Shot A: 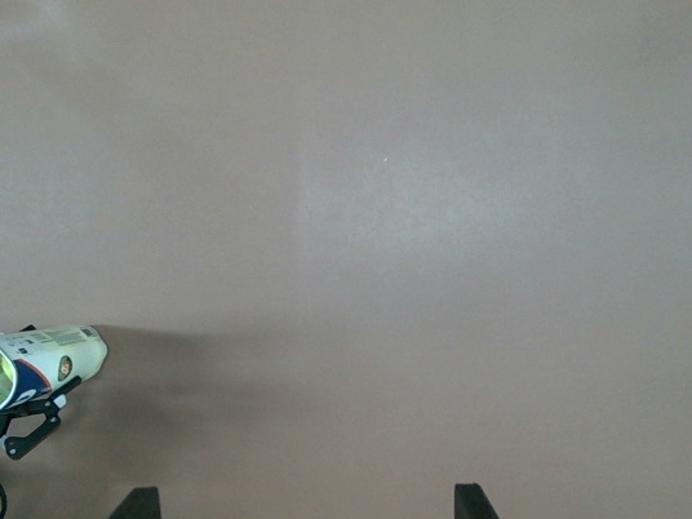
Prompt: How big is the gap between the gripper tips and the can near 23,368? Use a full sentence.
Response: The distance separating the can near 23,368 from the fingertips is 41.6 centimeters.

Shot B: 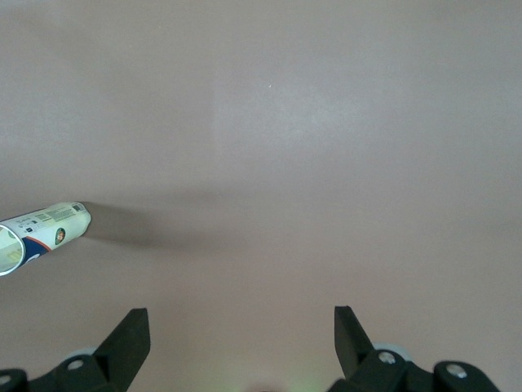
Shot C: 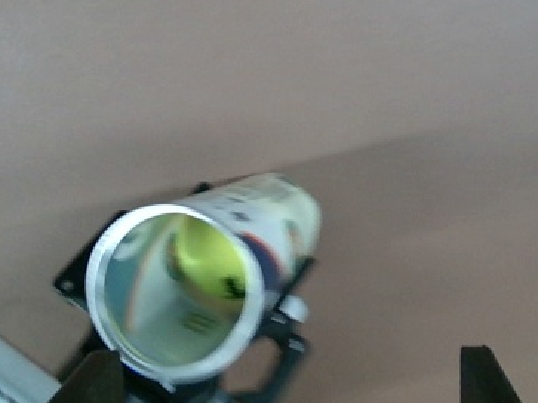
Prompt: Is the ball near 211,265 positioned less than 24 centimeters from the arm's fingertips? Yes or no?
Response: Yes

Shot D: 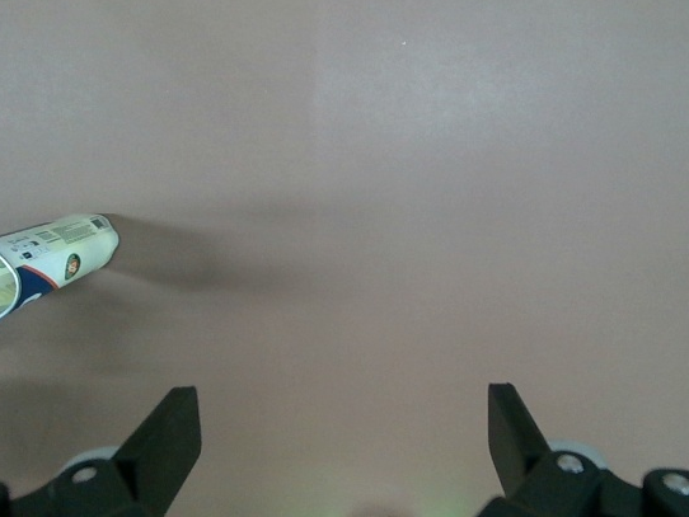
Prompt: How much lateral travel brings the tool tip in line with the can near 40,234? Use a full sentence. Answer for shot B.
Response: With respect to the gripper tips, the lateral displacement of the can near 40,234 is 31.6 centimeters to the left.

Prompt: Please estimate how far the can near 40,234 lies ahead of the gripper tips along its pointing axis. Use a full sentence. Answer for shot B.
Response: Depth-wise, along the approach, the can near 40,234 lies in front of the fingers by 30.1 centimeters.

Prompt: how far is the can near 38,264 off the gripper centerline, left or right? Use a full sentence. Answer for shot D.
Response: Laterally, the can near 38,264 lies away from the gripper tips by 30.3 centimeters to the left.

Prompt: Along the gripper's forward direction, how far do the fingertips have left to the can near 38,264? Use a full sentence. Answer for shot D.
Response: Along the tool axis, the can near 38,264 sits beyond the tool tip by 29.5 centimeters.

